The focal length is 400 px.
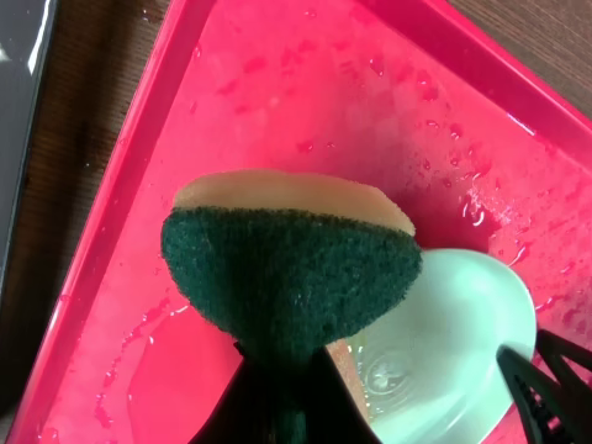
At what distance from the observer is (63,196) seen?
6.15 inches

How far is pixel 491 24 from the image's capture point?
0.19 metres

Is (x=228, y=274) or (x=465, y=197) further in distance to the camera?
(x=465, y=197)

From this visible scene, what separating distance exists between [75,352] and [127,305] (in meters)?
0.03

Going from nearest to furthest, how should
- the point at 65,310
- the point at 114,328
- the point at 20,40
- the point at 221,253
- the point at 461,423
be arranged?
the point at 221,253, the point at 20,40, the point at 65,310, the point at 114,328, the point at 461,423

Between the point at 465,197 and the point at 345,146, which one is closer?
the point at 345,146

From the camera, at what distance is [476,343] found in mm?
251

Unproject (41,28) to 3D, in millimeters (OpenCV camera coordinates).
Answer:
(-87, -66, 134)

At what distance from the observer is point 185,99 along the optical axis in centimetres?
15.7

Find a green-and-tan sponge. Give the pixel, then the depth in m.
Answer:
(289, 271), 0.073 m

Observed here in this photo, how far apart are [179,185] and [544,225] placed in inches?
8.51

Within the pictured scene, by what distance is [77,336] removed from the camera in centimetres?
17.6

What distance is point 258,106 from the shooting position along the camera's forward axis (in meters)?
0.17

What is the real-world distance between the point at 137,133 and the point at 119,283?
0.07 m

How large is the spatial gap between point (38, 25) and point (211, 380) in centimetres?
17.4

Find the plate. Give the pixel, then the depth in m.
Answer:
(450, 333), 0.243 m

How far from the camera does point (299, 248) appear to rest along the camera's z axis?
0.07 m

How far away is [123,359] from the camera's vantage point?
7.46 inches

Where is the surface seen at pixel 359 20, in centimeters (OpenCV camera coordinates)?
(2.7, -8.5, 16.8)
